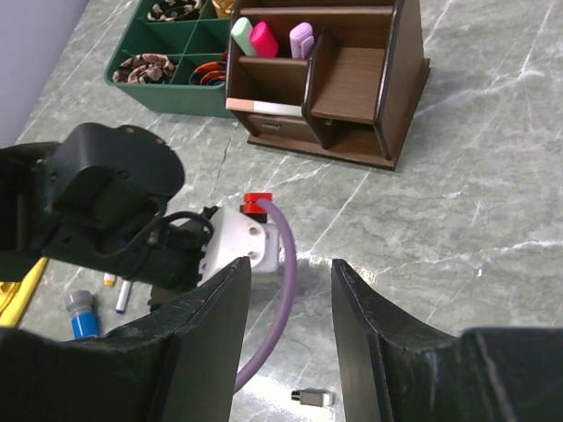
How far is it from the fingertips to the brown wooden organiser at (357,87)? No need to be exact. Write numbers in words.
Twenty-six centimetres.
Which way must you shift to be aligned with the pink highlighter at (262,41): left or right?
Left.
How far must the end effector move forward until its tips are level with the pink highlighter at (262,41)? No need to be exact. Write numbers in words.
Thirty-one centimetres.
